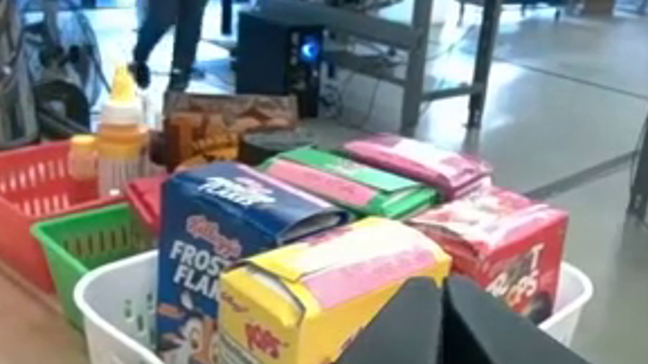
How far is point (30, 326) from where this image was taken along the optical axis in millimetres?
419

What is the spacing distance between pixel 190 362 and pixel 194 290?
30 mm

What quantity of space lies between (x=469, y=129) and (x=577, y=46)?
5.083 ft

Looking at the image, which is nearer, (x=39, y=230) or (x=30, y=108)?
(x=39, y=230)

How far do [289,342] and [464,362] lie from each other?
0.452ft

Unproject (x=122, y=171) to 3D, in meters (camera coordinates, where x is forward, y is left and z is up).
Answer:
(0.477, 0.127, 0.006)

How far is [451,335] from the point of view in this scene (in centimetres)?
8.8

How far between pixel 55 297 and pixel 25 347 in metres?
0.06

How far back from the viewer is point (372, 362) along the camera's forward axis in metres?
0.08

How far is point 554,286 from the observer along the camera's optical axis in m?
0.31

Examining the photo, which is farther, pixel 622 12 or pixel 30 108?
pixel 622 12

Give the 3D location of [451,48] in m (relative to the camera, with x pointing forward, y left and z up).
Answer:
(3.080, -0.546, 0.568)

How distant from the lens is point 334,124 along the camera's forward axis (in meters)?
2.70

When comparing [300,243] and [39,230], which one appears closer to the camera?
[300,243]

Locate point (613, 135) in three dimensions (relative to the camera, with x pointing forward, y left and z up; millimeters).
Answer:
(2924, -1198, 191)

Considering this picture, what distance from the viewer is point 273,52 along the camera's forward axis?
9.085 feet

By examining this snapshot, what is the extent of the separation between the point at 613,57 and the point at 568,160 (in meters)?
1.59

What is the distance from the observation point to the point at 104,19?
11.912 ft

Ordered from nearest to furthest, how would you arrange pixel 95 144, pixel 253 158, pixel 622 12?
1. pixel 253 158
2. pixel 95 144
3. pixel 622 12

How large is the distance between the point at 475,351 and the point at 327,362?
0.15 m

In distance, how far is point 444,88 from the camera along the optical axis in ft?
8.69

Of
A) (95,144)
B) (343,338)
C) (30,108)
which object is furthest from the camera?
(30,108)

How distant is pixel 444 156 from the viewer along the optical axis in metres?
0.34
